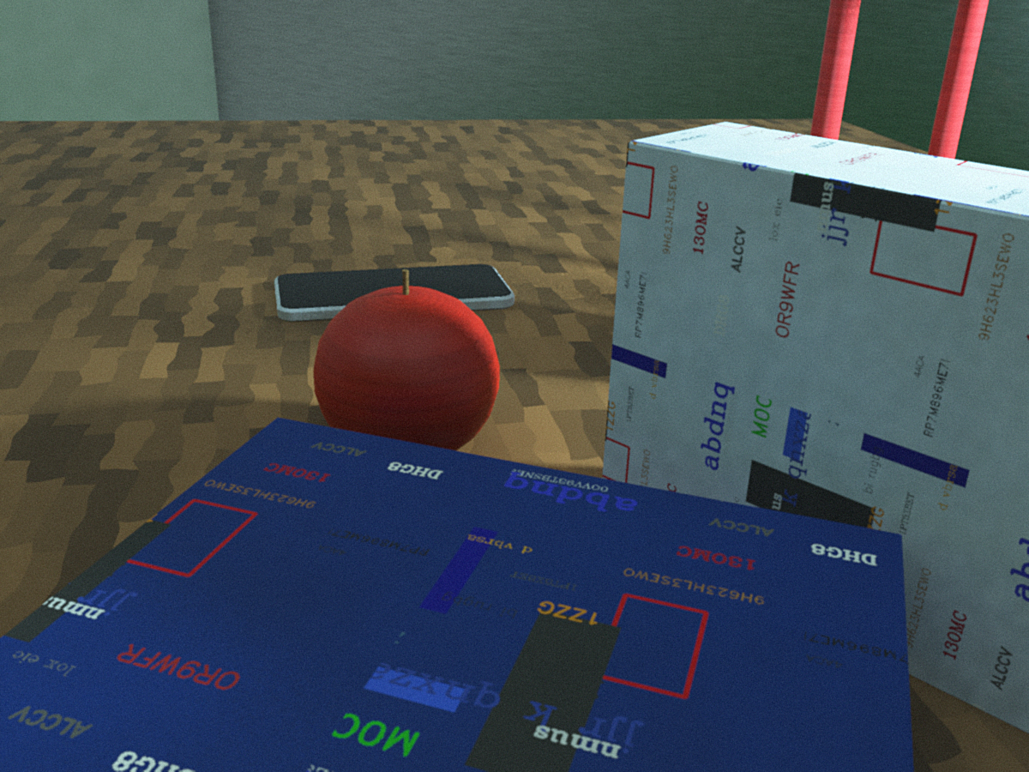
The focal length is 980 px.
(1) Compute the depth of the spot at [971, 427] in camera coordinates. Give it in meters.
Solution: ~0.273 m
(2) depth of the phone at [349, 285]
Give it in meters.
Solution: ~0.608 m
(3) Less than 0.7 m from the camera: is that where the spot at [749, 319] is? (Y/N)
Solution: Y
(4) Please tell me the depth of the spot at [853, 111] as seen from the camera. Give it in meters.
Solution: ~2.621 m
